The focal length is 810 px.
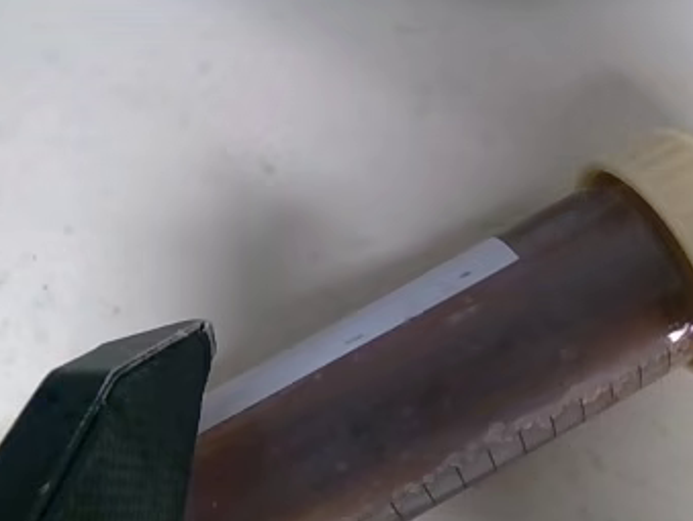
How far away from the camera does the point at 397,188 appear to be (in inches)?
4.92

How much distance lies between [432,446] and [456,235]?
36 millimetres

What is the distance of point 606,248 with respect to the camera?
0.10m

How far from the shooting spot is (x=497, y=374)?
101 mm

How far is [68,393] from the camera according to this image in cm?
7.4

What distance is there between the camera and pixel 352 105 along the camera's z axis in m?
0.13

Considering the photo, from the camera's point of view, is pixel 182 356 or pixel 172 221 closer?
pixel 182 356

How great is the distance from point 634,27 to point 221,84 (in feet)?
0.22

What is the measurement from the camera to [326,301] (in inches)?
4.85

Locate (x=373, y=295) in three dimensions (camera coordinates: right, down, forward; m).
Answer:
(0.004, 0.005, 0.124)

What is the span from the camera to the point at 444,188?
12.5 cm

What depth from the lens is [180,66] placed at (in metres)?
0.13

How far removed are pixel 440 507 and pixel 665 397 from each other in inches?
1.49

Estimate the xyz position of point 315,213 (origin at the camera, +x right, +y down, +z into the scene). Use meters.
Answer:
(-0.004, -0.007, 0.125)

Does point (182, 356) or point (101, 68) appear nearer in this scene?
point (182, 356)

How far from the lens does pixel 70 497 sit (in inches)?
2.55

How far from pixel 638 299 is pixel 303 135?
0.06 metres

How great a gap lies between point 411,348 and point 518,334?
1.4 centimetres

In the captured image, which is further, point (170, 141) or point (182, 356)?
point (170, 141)

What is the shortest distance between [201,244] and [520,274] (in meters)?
0.05

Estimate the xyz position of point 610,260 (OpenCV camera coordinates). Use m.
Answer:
(0.034, 0.000, 0.101)
